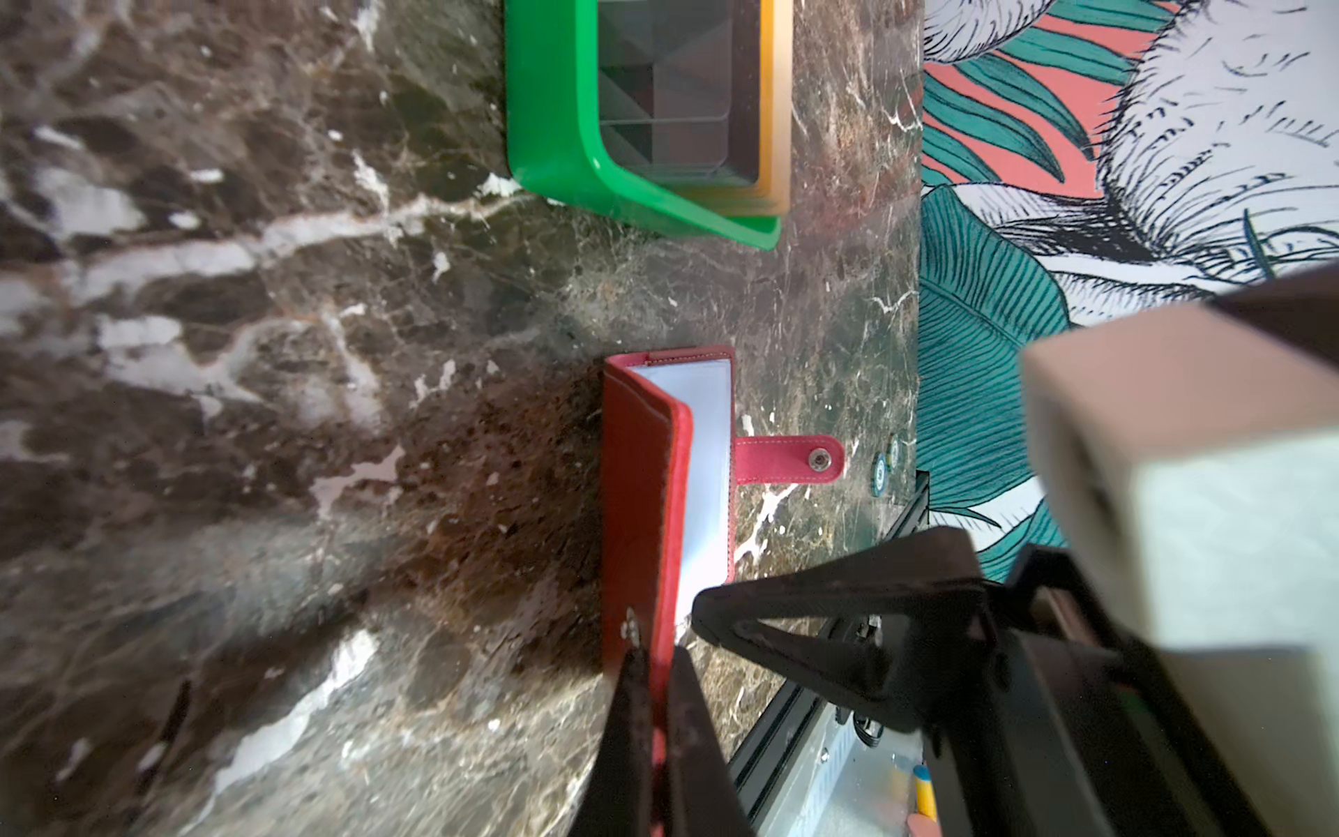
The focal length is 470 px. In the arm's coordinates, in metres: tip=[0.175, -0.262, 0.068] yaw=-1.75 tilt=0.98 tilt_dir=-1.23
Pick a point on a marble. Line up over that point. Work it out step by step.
Marble: at (309, 329)
Going straight down, the gripper lands at: (487, 598)
Offset right in the picture ≈ -0.039 m
Offset up in the picture ≈ 0.064 m
Picture right, in the arm's axes = (cos(yaw), sin(yaw)) = (cos(-1.75), sin(-1.75)) = (-0.178, -0.984)
Picture up, in the arm's axes = (-sin(yaw), cos(yaw)) = (0.984, -0.178)
Move = offset right × picture right + offset up × picture up = -0.039 × (-0.178, -0.984) + 0.064 × (0.984, -0.178) = (0.070, 0.027) m
New position = tip + move = (0.175, -0.262) + (0.070, 0.027) = (0.245, -0.235) m
Length of the move = √(0.070² + 0.027²) = 0.075 m
Lined up to begin with (within 0.02 m)? 0.075 ≥ 0.02, so no
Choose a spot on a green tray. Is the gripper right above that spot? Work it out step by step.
Green tray: at (565, 167)
Going straight down, the gripper lands at: (487, 598)
Offset right in the picture ≈ 0.002 m
Offset up in the picture ≈ 0.101 m
Picture right, in the arm's axes = (cos(yaw), sin(yaw)) = (cos(-1.75), sin(-1.75)) = (-0.178, -0.984)
Picture up, in the arm's axes = (-sin(yaw), cos(yaw)) = (0.984, -0.178)
Move = offset right × picture right + offset up × picture up = 0.002 × (-0.178, -0.984) + 0.101 × (0.984, -0.178) = (0.099, -0.020) m
New position = tip + move = (0.175, -0.262) + (0.099, -0.020) = (0.274, -0.282) m
Length of the move = √(0.099² + (-0.020)²) = 0.101 m
Lined up (within 0.02 m)? 0.101 ≥ 0.02, so no
